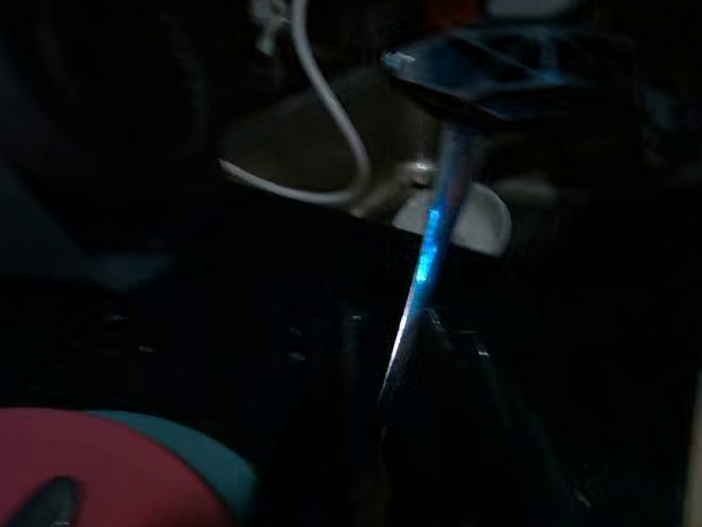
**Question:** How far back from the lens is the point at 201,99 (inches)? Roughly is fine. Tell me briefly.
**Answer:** In this image, the depth of the point at 201,99 is roughly 12 inches.

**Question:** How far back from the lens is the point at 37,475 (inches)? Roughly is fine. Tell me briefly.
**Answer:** In this image, the depth of the point at 37,475 is roughly 6 inches.

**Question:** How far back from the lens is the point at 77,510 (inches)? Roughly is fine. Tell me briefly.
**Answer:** In this image, the depth of the point at 77,510 is roughly 6 inches.

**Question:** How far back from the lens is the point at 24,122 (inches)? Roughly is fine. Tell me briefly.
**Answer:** In this image, the depth of the point at 24,122 is roughly 8 inches.

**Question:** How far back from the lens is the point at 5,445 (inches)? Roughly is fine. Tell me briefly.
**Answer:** In this image, the depth of the point at 5,445 is roughly 6 inches.

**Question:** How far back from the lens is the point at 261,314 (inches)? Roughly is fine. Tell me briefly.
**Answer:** In this image, the depth of the point at 261,314 is roughly 10 inches.

